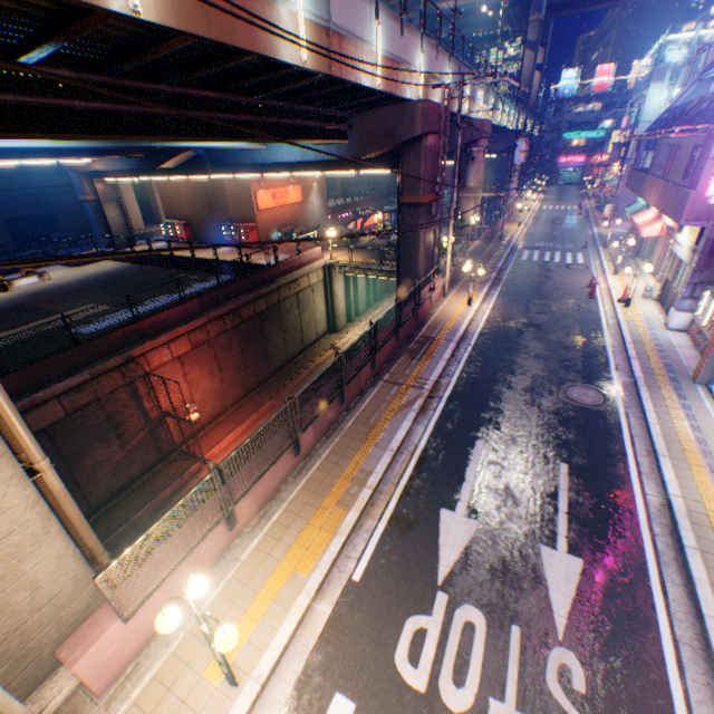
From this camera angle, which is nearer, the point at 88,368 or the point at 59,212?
the point at 88,368

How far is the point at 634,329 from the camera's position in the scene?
51.0 feet

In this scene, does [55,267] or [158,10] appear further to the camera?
[55,267]

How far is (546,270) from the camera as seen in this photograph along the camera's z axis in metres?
24.3

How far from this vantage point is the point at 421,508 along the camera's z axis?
8.42 meters

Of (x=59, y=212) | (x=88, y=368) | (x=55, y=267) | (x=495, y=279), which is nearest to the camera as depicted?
(x=88, y=368)

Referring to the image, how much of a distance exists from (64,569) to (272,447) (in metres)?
3.97

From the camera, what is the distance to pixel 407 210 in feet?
64.6

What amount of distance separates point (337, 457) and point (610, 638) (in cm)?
636

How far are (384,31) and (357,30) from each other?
2.29 meters

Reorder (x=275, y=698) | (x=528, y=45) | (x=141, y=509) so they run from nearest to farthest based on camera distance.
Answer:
(x=275, y=698) → (x=141, y=509) → (x=528, y=45)

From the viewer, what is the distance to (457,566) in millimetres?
7207

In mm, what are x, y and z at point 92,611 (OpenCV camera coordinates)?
(-4955, 4767, 6676)

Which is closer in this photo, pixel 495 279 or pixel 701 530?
pixel 701 530

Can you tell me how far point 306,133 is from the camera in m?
15.8

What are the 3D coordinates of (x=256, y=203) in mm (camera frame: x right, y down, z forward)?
(-8886, -13502, 31422)

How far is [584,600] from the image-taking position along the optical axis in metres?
6.55

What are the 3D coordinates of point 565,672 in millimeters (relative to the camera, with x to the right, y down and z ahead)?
(3308, 5011, 5676)

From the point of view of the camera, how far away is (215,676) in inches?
222

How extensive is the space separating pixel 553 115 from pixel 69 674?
101 metres

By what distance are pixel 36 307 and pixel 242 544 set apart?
22.5 m

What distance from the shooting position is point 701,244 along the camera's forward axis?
13766 mm

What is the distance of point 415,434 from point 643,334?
11.8 meters
